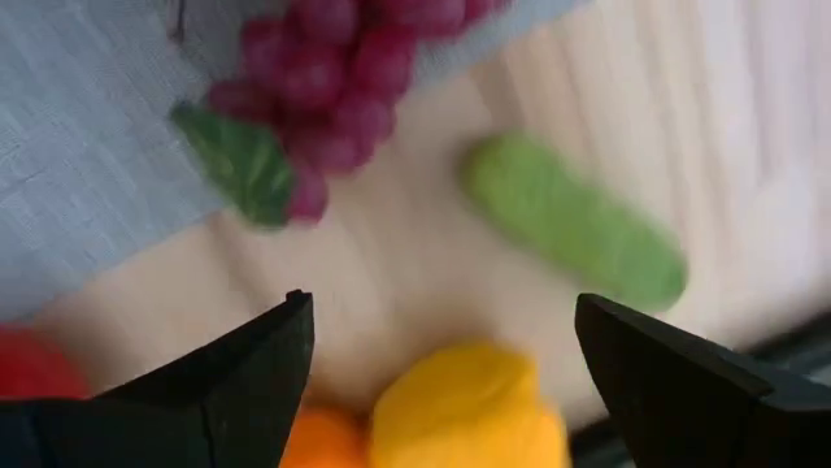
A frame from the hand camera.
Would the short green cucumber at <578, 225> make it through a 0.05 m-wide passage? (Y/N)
Y
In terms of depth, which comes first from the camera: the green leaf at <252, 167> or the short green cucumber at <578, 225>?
green leaf
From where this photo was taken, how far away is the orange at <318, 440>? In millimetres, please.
177
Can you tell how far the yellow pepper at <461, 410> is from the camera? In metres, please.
0.158
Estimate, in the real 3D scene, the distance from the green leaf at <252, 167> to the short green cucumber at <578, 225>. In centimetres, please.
12.2
